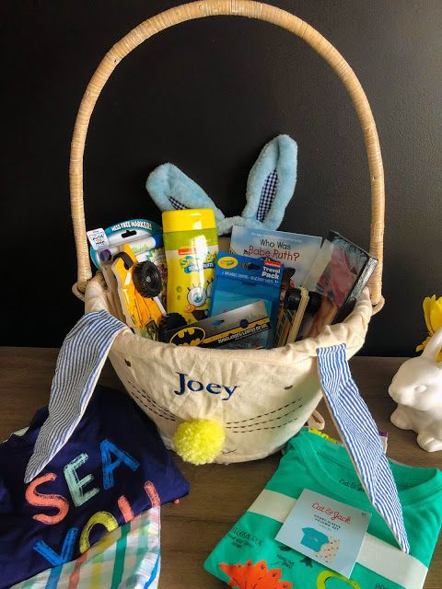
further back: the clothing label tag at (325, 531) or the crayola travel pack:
the crayola travel pack
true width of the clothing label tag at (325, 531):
3.4 inches
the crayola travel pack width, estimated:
3.6 inches
